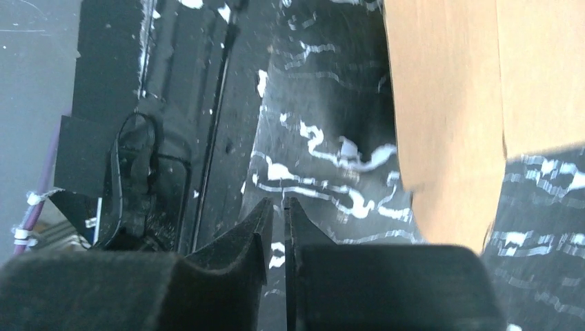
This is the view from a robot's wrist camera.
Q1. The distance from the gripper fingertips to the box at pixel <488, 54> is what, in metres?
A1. approximately 0.127 m

